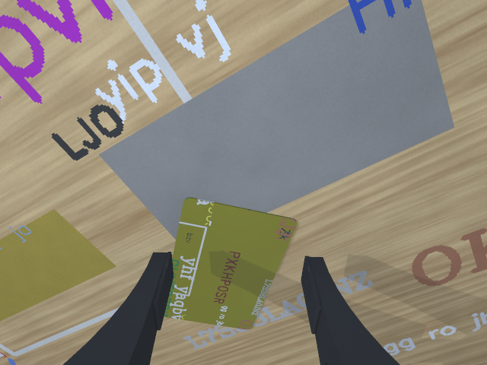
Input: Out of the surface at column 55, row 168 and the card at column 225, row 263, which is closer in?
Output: the surface at column 55, row 168
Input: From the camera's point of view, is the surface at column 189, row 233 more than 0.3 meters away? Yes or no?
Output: no
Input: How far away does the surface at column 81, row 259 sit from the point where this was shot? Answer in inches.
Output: about 6.6 inches
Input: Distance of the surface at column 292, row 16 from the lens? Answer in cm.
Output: about 11.1 centimeters
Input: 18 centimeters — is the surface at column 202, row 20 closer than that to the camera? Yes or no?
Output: yes
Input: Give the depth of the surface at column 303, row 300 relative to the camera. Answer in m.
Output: about 0.186 meters
